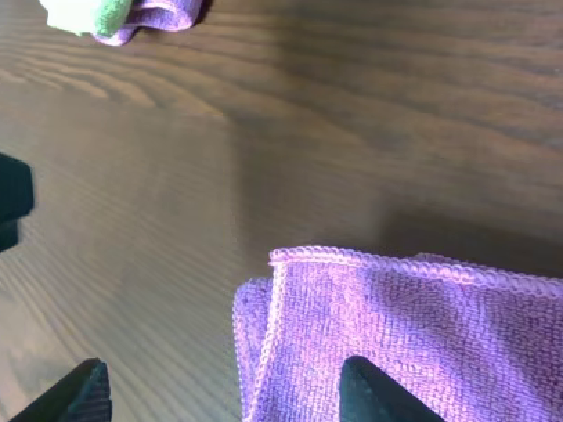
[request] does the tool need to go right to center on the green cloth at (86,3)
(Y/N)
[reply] N.
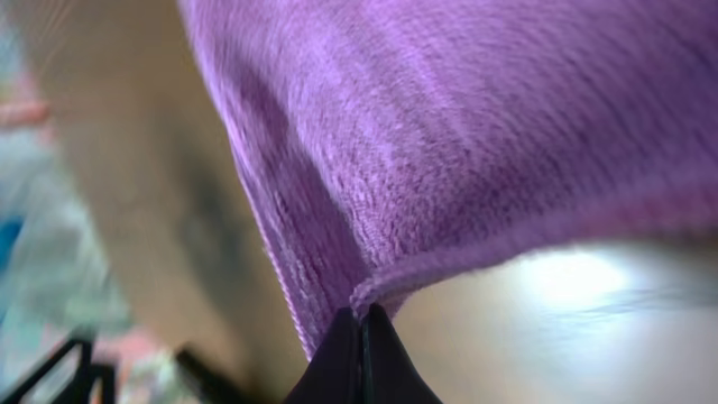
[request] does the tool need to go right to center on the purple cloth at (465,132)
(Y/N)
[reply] Y.
